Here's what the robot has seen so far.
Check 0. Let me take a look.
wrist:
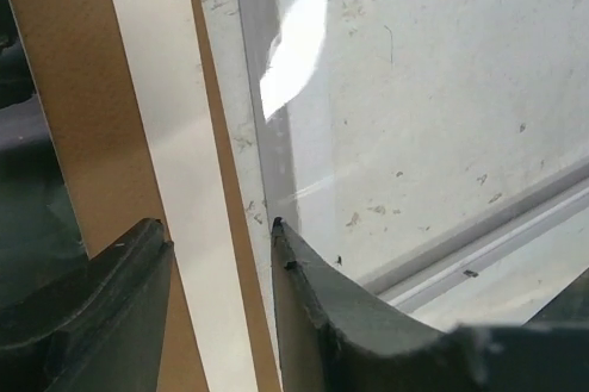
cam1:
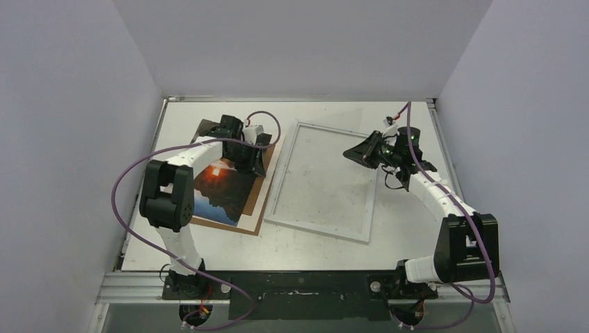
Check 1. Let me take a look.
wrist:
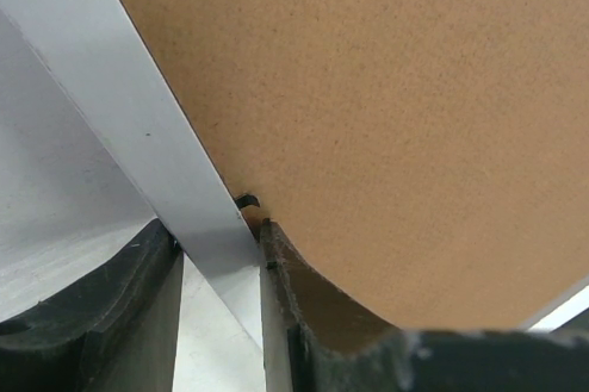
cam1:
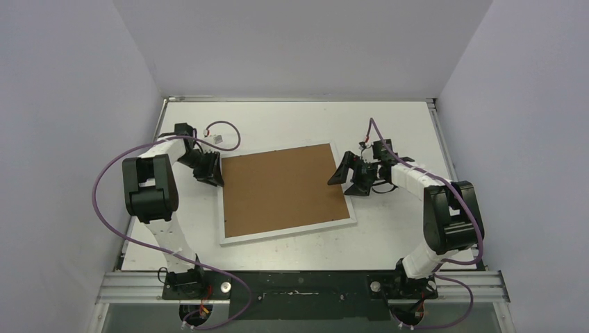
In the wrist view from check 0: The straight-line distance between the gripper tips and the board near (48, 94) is 68 millimeters.
